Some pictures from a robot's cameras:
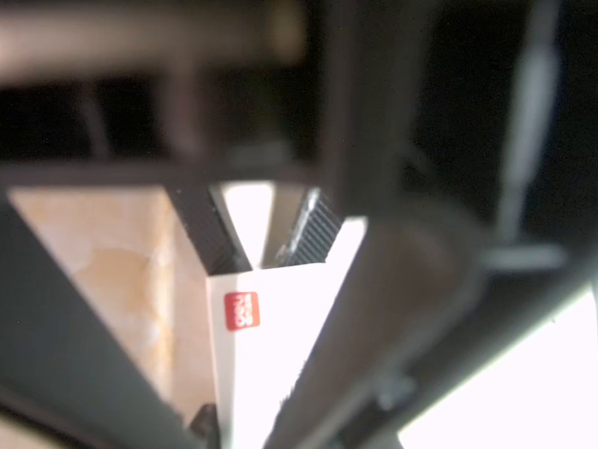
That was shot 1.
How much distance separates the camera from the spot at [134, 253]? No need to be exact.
The camera is 10 cm from the spot at [134, 253].

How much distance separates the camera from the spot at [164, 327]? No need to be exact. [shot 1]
Somewhere near 10 cm.

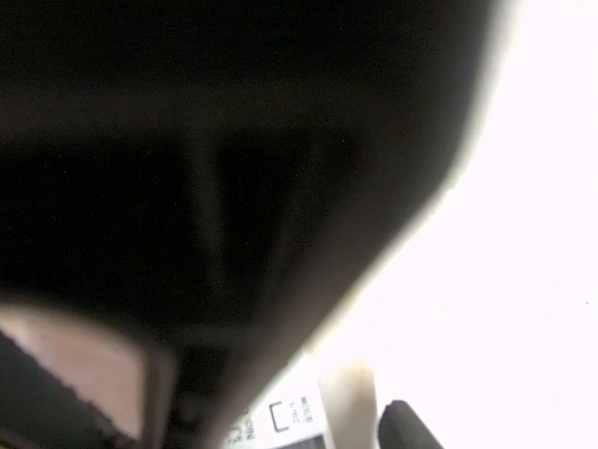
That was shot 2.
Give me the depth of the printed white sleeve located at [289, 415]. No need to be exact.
Roughly 10 cm.

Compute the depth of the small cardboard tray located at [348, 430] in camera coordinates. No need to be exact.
11 cm from the camera.

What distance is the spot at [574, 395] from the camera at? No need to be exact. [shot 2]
11 cm.

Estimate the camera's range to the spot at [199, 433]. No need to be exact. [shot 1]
8 cm from the camera.

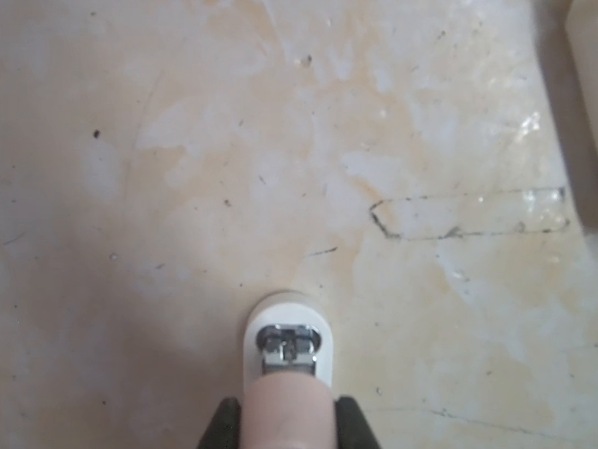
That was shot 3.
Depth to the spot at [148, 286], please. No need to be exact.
Roughly 12 cm from the viewpoint.

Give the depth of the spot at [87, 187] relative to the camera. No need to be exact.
11 cm from the camera.

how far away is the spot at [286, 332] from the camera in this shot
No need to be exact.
Estimated at 11 cm.

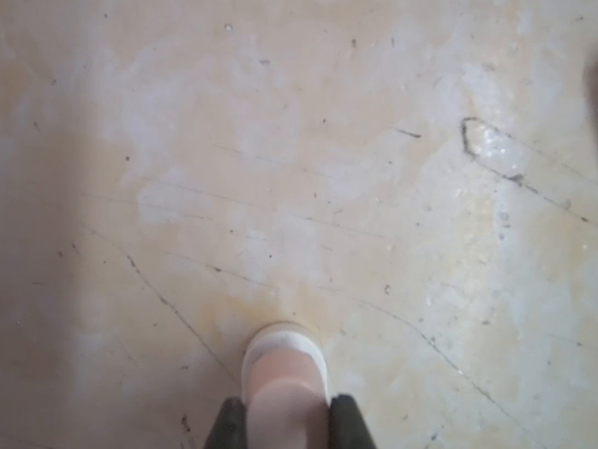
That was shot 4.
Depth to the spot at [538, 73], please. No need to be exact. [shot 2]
It's 10 cm away.

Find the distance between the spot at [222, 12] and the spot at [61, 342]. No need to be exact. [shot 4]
It's about 12 cm.

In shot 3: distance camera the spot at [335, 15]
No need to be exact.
Around 10 cm.

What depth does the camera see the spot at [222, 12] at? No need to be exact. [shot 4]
Estimated at 12 cm.

